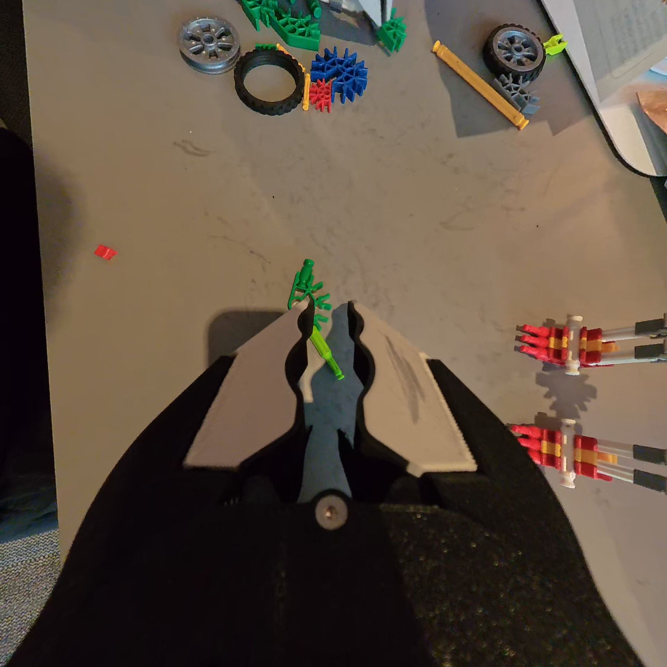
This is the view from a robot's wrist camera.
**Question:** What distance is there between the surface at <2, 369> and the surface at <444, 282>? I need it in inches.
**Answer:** 10.8 in

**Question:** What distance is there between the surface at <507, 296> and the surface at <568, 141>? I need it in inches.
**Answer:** 5.2 in

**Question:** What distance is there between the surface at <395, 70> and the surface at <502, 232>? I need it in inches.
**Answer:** 5.4 in

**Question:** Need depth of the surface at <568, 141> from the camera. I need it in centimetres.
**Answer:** 20.0 cm

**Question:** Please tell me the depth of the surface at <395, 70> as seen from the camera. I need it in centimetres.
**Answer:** 19.7 cm

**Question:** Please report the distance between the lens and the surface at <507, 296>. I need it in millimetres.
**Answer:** 174 mm

